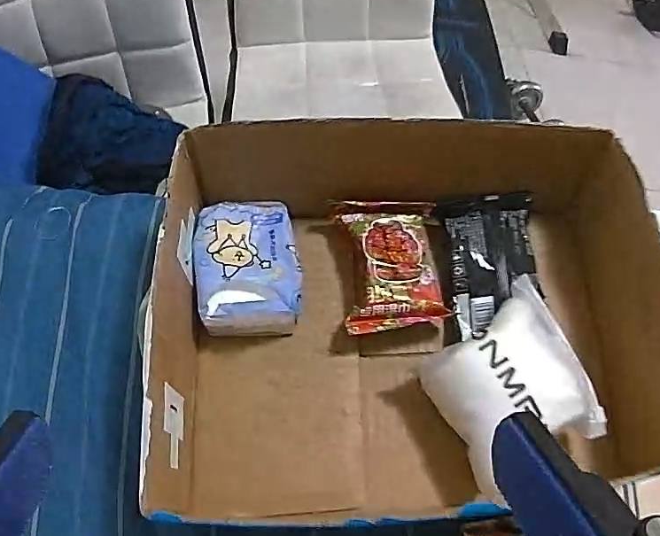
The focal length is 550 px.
| sensor-to-spot at pixel x=441, y=495 distance | 14.2 inches |
| distance camera to the spot at pixel x=20, y=491 | 3.3 inches |
| farther object (the spot at pixel x=8, y=316 | the spot at pixel x=581, y=78) | the spot at pixel x=581, y=78 |
| depth reading for the spot at pixel x=206, y=459 | 14.3 inches |
| far object the spot at pixel x=516, y=371 vs the spot at pixel x=284, y=324 | the spot at pixel x=284, y=324 |
